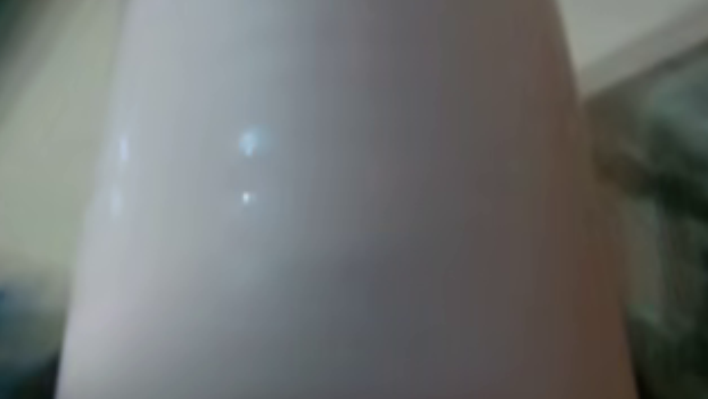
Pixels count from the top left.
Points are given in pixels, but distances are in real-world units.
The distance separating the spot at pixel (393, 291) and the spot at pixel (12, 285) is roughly 111.9 cm.
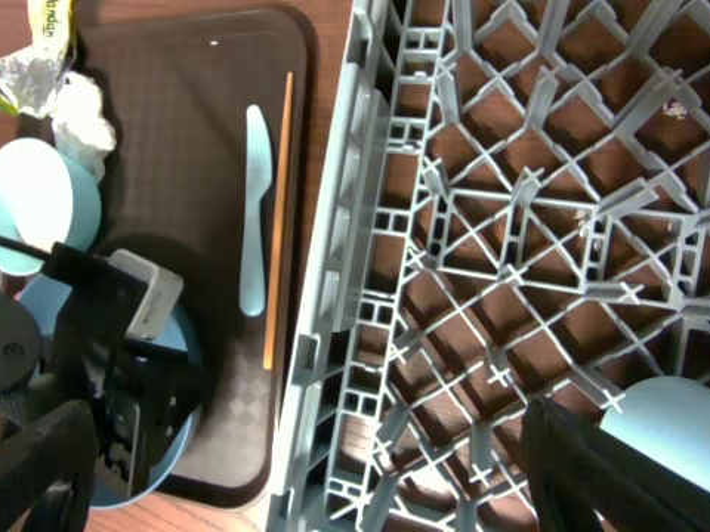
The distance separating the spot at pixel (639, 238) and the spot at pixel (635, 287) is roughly 7.5 cm.
